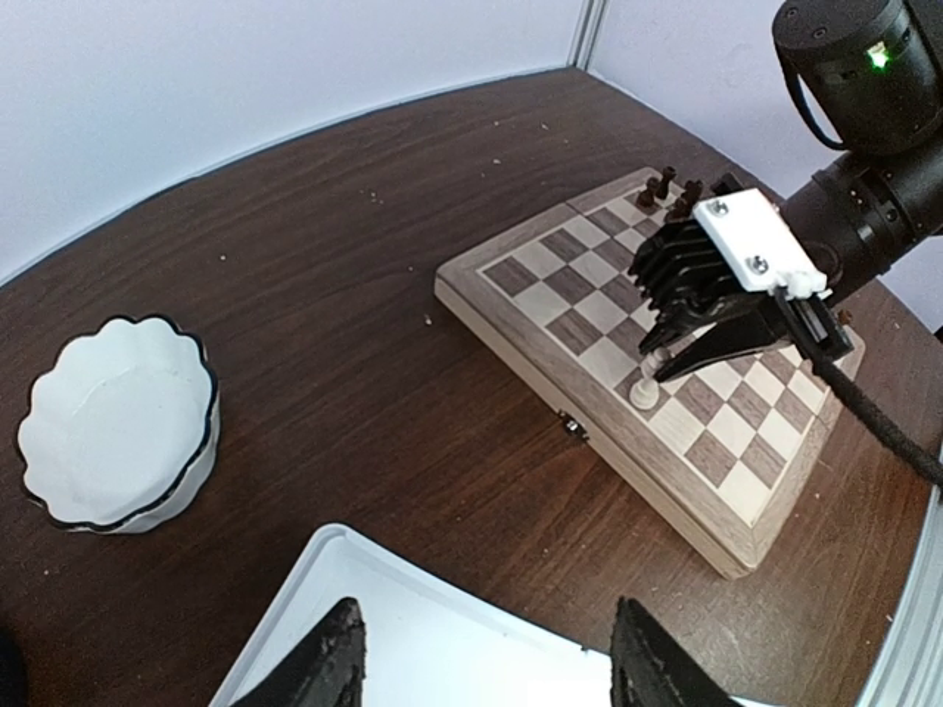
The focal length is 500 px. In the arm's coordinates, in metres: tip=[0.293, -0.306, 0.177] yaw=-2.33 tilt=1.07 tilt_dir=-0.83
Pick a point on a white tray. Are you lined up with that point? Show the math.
White tray: at (444, 648)
Going straight down, the gripper lands at: (445, 661)
Error right in the picture ≈ -0.001 m
Error up in the picture ≈ 0.006 m
Picture right, in the arm's axes = (cos(yaw), sin(yaw)) = (cos(-2.33), sin(-2.33)) = (-0.688, -0.725)
Picture up, in the arm's axes = (-sin(yaw), cos(yaw)) = (0.725, -0.688)
Move = error right · picture right + error up · picture up = -0.001 · (-0.688, -0.725) + 0.006 · (0.725, -0.688) = (0.005, -0.003) m
Goal = tip + move = (0.293, -0.306) + (0.005, -0.003) = (0.298, -0.309) m
Length of the move = √(0.005² + (-0.003)²) = 0.006 m
Lined up (within 0.02 m)? 0.006 < 0.02, so yes
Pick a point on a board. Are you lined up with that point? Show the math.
Board: at (722, 455)
Going straight down, the gripper lands at: (445, 661)
Error right in the picture ≈ 0.168 m
Error up in the picture ≈ 0.117 m
Picture right, in the arm's axes = (cos(yaw), sin(yaw)) = (cos(-2.33), sin(-2.33)) = (-0.688, -0.725)
Picture up, in the arm's axes = (-sin(yaw), cos(yaw)) = (0.725, -0.688)
Move = error right · picture right + error up · picture up = 0.168 · (-0.688, -0.725) + 0.117 · (0.725, -0.688) = (-0.031, -0.202) m
Goal = tip + move = (0.293, -0.306) + (-0.031, -0.202) = (0.262, -0.508) m
Length of the move = √((-0.031)² + (-0.202)²) = 0.204 m
Lined up (within 0.02 m)? 0.204 ≥ 0.02, so no
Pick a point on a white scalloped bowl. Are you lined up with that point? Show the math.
White scalloped bowl: at (120, 430)
Going straight down, the gripper lands at: (445, 661)
Error right in the picture ≈ -0.214 m
Error up in the picture ≈ 0.104 m
Picture right, in the arm's axes = (cos(yaw), sin(yaw)) = (cos(-2.33), sin(-2.33)) = (-0.688, -0.725)
Picture up, in the arm's axes = (-sin(yaw), cos(yaw)) = (0.725, -0.688)
Move = error right · picture right + error up · picture up = -0.214 · (-0.688, -0.725) + 0.104 · (0.725, -0.688) = (0.223, 0.084) m
Goal = tip + move = (0.293, -0.306) + (0.223, 0.084) = (0.516, -0.222) m
Length of the move = √(0.223² + 0.084²) = 0.238 m
Lined up (within 0.02 m)? 0.238 ≥ 0.02, so no
